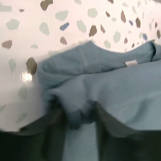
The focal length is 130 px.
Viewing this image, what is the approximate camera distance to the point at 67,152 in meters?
0.16

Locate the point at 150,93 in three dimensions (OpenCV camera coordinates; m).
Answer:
(0.108, 0.020, 0.195)

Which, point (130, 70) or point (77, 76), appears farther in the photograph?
point (130, 70)

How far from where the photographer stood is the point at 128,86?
0.597ft

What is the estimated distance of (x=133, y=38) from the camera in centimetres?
24.3

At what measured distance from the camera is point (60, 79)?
16.3cm

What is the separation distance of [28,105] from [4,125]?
0.03m

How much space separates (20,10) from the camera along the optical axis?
15.4 cm

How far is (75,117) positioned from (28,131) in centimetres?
7.4

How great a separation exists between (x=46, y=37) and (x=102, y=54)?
86mm

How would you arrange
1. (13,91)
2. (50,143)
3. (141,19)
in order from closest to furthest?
(50,143) → (13,91) → (141,19)

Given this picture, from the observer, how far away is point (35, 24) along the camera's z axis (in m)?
0.16

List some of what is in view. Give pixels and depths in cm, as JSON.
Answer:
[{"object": "blue t-shirt", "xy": [130, 91], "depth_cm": 18.2}]

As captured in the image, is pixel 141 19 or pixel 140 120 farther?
pixel 141 19

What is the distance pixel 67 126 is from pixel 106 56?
12.1 centimetres

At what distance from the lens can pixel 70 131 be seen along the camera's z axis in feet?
0.50

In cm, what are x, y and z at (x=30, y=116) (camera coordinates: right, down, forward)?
(-6.0, 4.4, 16.2)

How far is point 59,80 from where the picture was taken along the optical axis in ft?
0.53
